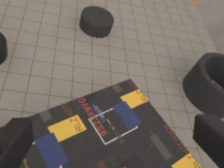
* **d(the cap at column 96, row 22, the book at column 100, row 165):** 0.241 m
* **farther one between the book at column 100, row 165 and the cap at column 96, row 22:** The cap
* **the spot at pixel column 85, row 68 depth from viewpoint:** 0.339 m
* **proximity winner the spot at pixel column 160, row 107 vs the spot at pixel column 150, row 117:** The spot at pixel column 150, row 117
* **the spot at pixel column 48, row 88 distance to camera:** 0.297 m
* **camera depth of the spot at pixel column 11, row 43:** 0.327 m
